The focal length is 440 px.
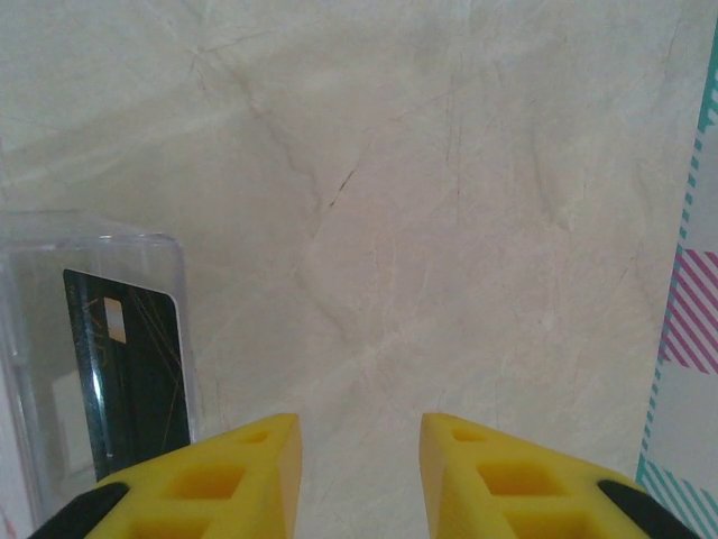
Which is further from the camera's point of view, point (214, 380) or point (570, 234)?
point (570, 234)

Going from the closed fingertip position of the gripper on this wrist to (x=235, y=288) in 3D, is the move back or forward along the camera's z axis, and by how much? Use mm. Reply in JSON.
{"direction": "forward", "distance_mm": 72}

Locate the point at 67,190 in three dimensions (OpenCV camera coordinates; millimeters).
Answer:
(-88, -25, 135)

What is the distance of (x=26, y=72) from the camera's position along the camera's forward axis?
125 millimetres

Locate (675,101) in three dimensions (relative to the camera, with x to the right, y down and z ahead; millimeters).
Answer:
(198, -104, 268)

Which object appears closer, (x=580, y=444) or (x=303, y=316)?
(x=303, y=316)

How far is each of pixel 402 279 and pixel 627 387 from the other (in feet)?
0.705

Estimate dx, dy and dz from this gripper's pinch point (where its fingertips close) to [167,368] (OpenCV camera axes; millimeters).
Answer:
(-55, -7, 32)

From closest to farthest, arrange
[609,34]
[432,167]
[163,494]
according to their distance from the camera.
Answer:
[163,494] → [432,167] → [609,34]

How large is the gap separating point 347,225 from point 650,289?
0.234 meters

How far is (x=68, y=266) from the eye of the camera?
0.456ft

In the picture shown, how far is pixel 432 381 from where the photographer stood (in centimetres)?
22.0

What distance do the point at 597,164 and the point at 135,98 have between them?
0.232 m

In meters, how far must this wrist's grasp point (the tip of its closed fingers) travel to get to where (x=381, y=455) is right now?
0.133

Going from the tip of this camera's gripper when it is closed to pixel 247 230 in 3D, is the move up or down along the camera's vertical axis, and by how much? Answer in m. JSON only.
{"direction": "up", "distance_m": 0.050}

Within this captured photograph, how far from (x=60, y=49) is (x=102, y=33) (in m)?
0.013

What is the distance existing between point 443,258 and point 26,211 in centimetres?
16.1

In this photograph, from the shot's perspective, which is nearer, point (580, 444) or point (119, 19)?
point (119, 19)

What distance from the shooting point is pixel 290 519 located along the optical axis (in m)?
0.082

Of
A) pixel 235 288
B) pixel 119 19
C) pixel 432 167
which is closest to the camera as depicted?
pixel 119 19

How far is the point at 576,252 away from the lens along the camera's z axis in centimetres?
25.1

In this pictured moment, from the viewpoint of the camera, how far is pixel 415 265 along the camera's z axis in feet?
0.661

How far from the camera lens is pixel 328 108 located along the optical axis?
168mm

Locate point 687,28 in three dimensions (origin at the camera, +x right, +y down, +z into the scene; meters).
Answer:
(0.196, -0.143, 0.258)

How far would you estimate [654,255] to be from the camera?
28.9 cm

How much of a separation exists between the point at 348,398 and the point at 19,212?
0.140 metres

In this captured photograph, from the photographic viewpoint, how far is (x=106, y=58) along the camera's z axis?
133 mm
